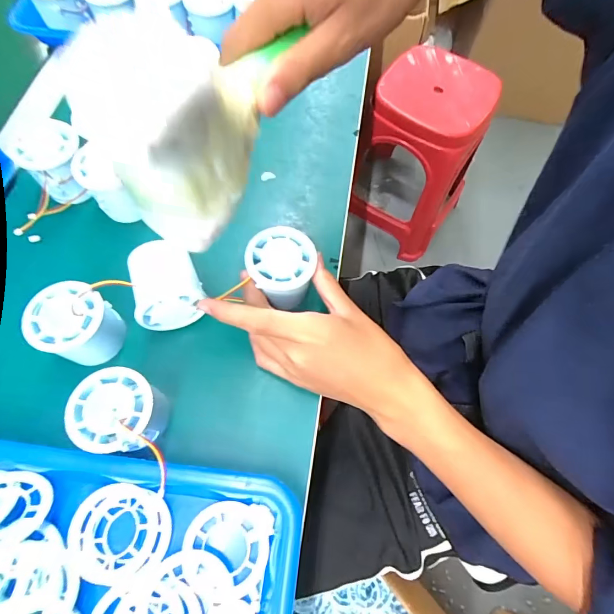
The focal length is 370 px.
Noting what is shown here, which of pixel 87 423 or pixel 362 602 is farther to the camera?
pixel 362 602

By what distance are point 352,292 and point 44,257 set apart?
0.396 meters

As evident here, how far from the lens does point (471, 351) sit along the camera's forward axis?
1.206 ft

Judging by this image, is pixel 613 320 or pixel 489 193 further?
pixel 489 193

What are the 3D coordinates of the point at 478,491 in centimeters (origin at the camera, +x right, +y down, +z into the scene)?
(13.2, 14.1, 28.3)

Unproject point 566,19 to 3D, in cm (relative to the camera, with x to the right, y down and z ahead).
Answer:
(20.9, -23.1, 29.6)

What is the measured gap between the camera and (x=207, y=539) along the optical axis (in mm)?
258

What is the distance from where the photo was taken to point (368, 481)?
17.74 inches

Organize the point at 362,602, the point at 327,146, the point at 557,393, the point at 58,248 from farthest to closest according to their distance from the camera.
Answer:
1. the point at 362,602
2. the point at 327,146
3. the point at 58,248
4. the point at 557,393

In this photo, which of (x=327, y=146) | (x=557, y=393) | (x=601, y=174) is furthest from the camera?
(x=327, y=146)

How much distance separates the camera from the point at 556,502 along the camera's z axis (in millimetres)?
284

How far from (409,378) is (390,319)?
8.20 inches

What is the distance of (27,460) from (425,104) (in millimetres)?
995

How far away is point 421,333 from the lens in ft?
1.526

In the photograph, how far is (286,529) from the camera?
9.77 inches

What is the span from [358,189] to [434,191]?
14.69 inches

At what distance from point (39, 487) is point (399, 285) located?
467 mm

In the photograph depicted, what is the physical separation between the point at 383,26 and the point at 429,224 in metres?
0.971

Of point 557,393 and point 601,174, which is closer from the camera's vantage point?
point 601,174

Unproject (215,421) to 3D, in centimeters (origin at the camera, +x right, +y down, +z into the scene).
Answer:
(-7.3, 9.1, 29.3)

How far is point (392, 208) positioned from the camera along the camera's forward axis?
1.288 meters

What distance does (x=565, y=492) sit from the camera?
0.976ft

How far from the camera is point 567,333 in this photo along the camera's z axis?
10.08 inches
